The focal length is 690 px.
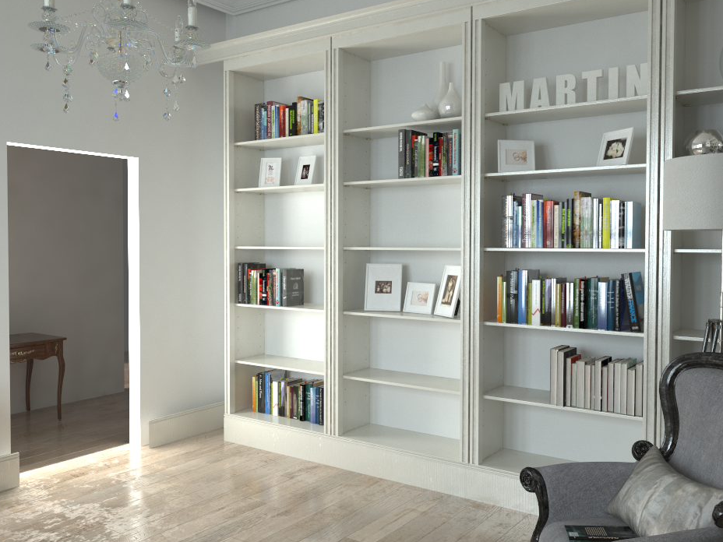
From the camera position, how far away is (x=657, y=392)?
3240mm

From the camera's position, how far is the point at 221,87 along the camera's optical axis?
17.6 feet

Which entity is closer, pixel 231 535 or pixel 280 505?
pixel 231 535

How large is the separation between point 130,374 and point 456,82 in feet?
9.75

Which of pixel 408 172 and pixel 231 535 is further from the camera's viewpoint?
pixel 408 172

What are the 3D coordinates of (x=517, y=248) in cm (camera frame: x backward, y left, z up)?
(-375, -85, 13)

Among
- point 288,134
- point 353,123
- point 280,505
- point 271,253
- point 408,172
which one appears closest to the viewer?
point 280,505

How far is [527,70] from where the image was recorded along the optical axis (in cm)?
396

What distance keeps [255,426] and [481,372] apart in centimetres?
177

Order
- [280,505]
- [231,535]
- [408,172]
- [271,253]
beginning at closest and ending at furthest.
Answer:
[231,535] → [280,505] → [408,172] → [271,253]

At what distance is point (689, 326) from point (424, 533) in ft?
5.55

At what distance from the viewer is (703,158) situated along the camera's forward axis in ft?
8.10

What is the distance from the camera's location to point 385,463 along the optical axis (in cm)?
416

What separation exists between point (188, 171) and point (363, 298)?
5.46 ft

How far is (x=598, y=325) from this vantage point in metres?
3.46

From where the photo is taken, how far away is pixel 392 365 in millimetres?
4570

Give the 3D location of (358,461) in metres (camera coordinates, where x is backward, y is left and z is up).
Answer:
(-4.27, 0.02, -1.17)

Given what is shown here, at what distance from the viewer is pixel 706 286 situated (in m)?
3.45

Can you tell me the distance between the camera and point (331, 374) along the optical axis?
4400 mm

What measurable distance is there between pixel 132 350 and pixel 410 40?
2808 millimetres

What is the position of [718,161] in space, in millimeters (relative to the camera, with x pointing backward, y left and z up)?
(-2440, -1269, 389)

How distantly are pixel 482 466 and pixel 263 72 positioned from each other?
3.05 meters

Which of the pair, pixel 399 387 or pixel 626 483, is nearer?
pixel 626 483
